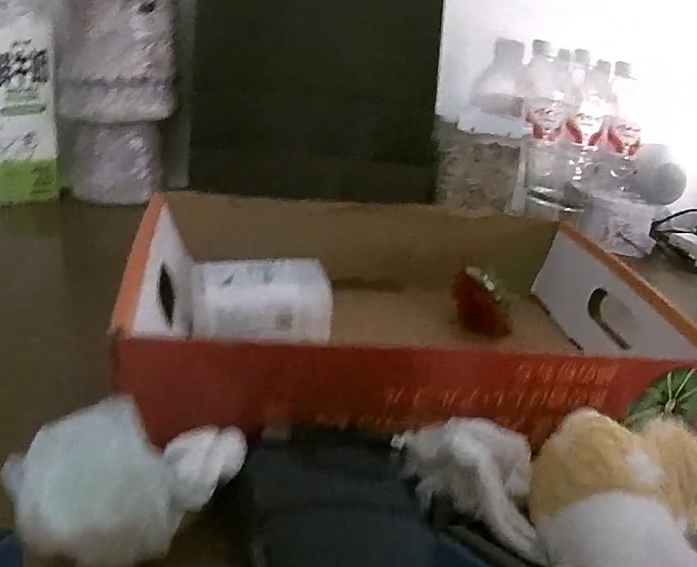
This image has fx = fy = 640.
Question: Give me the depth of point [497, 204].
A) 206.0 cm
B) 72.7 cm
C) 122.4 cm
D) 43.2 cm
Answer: B

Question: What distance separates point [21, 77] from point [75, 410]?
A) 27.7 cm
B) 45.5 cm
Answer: B

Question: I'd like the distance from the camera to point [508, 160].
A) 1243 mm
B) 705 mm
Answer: B

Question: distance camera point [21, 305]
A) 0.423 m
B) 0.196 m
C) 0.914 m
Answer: A

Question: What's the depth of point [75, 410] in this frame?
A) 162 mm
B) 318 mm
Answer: B

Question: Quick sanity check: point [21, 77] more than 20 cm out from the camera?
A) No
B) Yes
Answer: B

